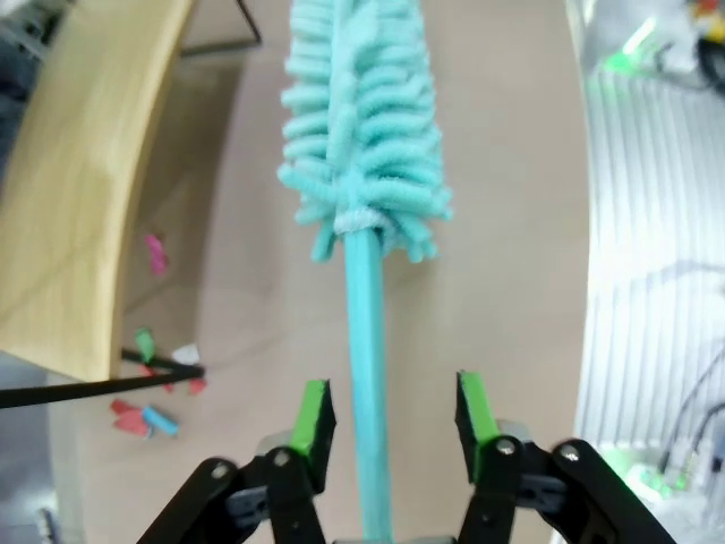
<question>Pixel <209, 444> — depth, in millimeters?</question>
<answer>Roughly 402 mm</answer>
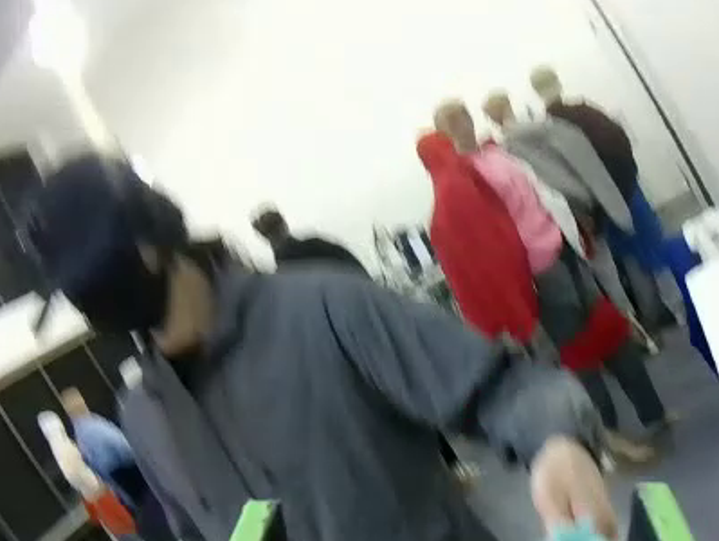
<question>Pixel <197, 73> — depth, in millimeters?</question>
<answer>Roughly 5795 mm</answer>
